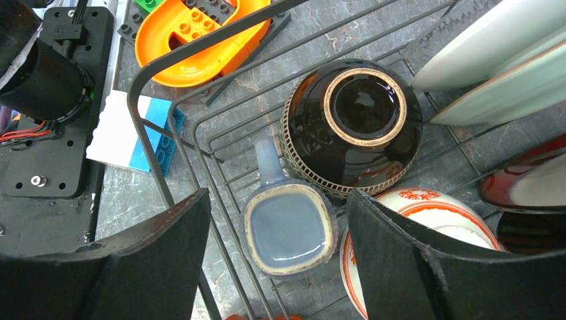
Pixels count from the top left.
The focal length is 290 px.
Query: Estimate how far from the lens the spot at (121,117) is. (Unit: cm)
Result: Close to 24.7 centimeters.
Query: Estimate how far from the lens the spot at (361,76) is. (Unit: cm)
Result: Close to 18.6 centimeters.
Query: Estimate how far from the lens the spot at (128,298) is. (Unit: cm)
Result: Close to 6.9 centimeters.
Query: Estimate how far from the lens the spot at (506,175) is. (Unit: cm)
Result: Close to 23.2 centimeters.
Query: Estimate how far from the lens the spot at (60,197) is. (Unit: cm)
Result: Close to 25.9 centimeters.
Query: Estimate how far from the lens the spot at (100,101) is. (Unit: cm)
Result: Close to 28.3 centimeters.
